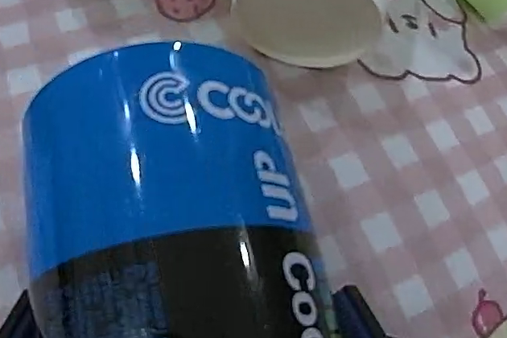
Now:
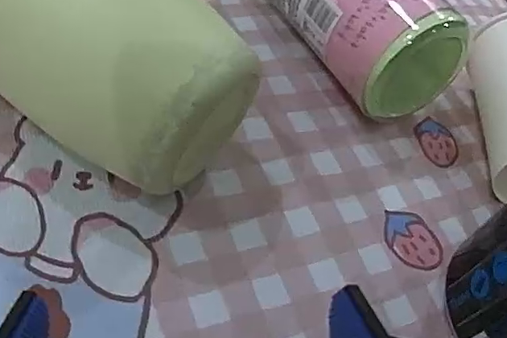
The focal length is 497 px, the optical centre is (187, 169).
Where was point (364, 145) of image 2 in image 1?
[72, 9]
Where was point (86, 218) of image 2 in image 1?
out of view
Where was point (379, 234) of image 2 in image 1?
hidden
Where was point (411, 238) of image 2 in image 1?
hidden
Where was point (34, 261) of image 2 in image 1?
out of view
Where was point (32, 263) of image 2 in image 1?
out of view
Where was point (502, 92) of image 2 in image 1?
out of view
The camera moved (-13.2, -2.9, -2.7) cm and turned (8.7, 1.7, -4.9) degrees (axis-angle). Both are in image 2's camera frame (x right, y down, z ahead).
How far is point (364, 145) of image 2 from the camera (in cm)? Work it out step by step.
In image 1: (72, 9)
Lens distortion: too large to triangulate
Depth ~ 22.5 cm
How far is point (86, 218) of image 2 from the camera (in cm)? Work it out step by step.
In image 1: out of view, so can't triangulate
Depth ~ 18.1 cm
